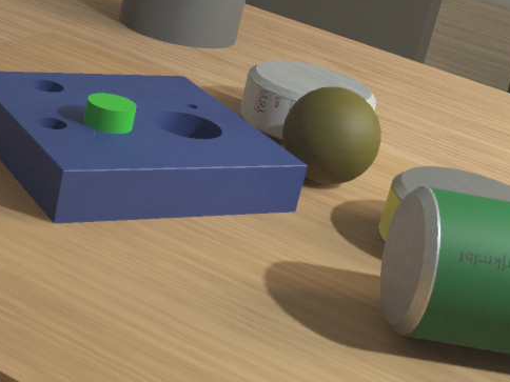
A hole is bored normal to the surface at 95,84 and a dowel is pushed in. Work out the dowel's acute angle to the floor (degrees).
about 90°
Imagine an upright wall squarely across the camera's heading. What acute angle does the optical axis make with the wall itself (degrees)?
about 68°
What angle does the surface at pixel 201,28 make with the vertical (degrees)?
about 0°
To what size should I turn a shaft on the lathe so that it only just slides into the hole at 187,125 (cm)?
about 4.0cm
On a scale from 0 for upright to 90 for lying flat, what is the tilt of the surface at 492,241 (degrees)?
about 48°
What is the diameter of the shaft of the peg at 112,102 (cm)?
about 2.6cm
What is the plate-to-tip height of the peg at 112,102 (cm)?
about 1.3cm
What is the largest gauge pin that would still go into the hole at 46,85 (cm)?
about 2.0cm
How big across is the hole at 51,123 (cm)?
about 1.6cm
